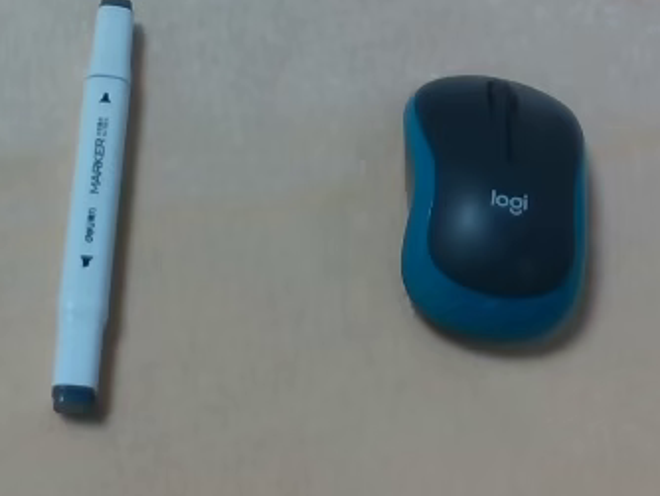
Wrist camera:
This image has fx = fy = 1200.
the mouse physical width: 5.3 cm
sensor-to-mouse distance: 35.2 cm
